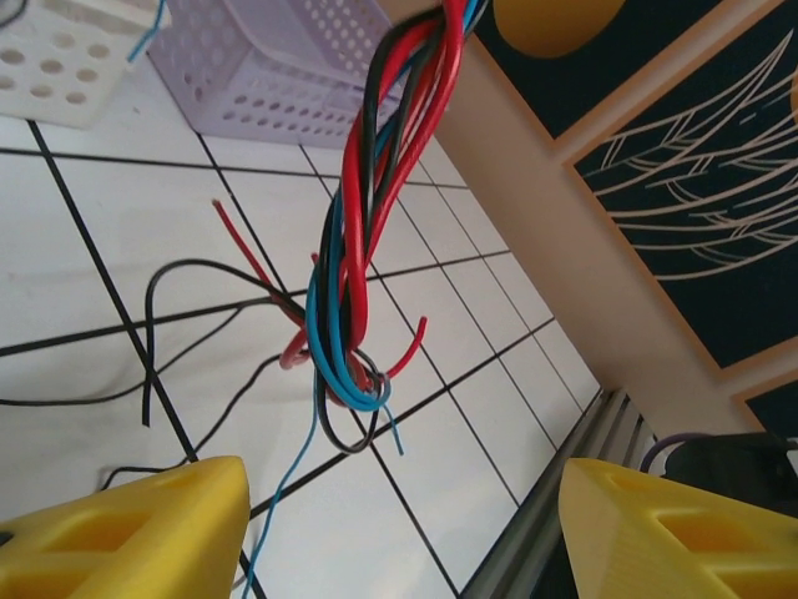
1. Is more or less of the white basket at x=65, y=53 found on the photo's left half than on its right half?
more
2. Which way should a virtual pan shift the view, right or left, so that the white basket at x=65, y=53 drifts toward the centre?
left
